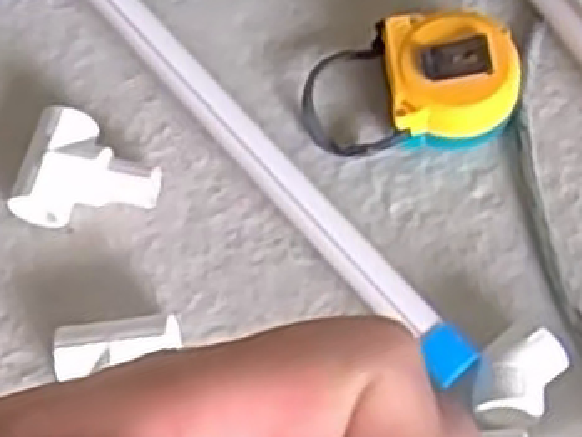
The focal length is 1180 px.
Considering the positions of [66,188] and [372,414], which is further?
[66,188]

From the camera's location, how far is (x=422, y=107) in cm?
56.1

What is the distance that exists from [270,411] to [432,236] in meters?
0.361

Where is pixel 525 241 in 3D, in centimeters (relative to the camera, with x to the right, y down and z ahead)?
(11.2, 1.1, 56.3)

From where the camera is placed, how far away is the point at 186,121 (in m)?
0.605

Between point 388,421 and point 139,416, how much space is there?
0.046 meters

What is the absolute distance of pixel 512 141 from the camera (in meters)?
0.583

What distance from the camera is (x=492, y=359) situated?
51.3 centimetres

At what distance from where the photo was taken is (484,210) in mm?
573

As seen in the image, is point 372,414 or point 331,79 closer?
point 372,414

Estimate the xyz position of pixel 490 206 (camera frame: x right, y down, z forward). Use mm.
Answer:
(97, -6, 573)

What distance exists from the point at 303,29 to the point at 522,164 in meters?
0.138

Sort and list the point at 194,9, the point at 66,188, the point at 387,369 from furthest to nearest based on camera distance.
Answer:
1. the point at 194,9
2. the point at 66,188
3. the point at 387,369

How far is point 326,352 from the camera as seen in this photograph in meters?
0.221

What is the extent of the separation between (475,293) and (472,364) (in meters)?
0.048

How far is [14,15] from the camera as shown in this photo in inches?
25.15

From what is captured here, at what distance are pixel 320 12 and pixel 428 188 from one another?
0.117 metres

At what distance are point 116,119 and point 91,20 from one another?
0.207 ft

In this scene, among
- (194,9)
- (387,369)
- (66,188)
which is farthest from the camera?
(194,9)

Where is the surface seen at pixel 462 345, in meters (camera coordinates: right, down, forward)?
(0.076, 0.056, 0.522)

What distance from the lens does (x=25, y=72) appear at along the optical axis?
624 mm

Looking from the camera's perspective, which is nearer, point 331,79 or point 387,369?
point 387,369

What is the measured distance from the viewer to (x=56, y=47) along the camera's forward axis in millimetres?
630
